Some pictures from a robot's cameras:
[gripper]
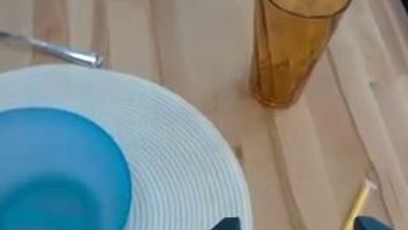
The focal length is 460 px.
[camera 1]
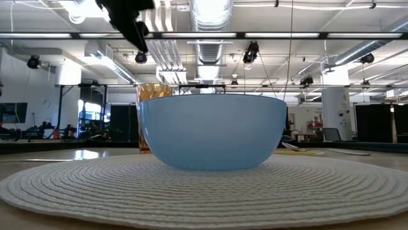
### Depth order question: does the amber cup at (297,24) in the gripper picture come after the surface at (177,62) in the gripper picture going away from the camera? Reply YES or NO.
NO

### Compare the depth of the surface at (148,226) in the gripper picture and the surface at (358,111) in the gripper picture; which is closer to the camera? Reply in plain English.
the surface at (148,226) in the gripper picture

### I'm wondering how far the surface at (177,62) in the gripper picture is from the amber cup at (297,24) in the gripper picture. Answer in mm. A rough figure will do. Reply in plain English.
Estimated: 191 millimetres.

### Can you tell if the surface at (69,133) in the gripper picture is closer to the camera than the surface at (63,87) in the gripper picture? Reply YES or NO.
YES

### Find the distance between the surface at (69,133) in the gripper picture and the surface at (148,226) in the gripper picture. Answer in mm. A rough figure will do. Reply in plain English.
114 millimetres

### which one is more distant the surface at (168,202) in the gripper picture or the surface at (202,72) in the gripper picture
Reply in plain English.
Probably the surface at (202,72) in the gripper picture.

